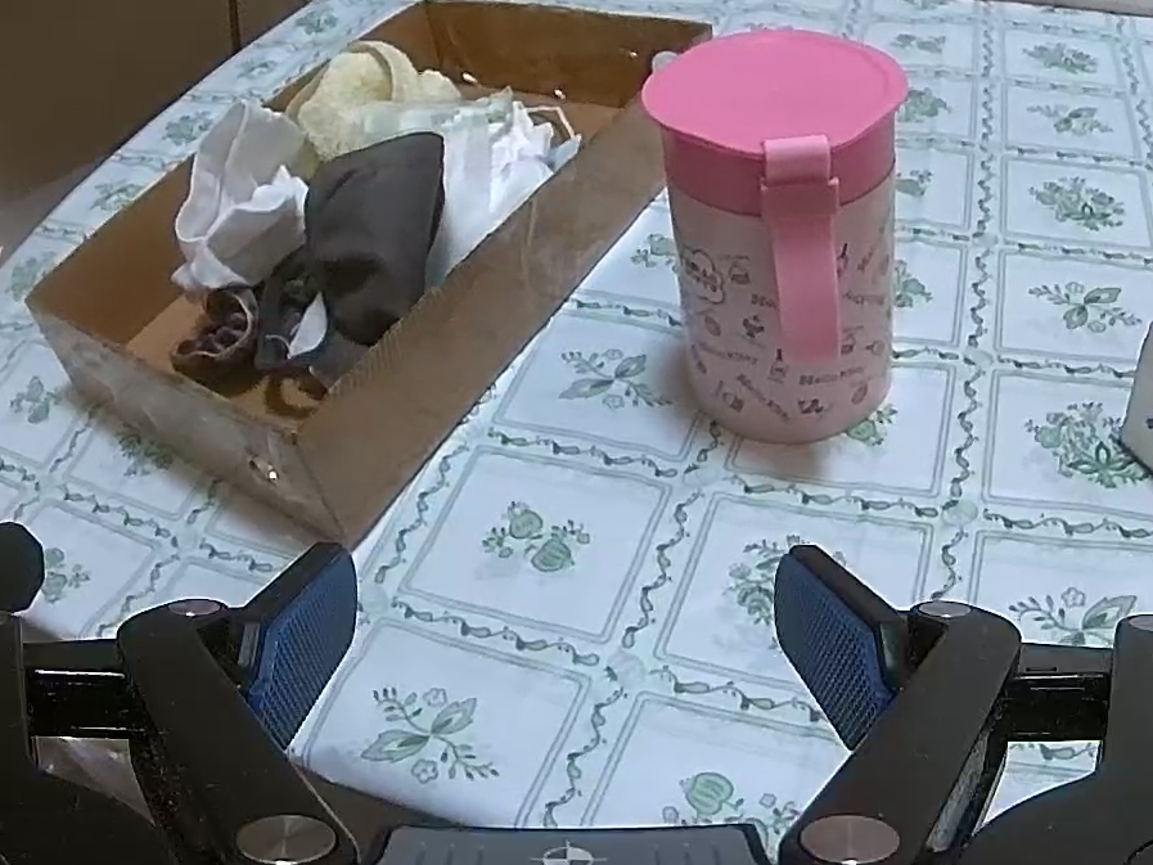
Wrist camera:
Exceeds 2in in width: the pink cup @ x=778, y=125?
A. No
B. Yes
B.
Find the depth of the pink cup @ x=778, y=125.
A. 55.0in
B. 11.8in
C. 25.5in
B.
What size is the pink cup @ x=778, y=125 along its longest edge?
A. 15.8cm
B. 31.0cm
A.
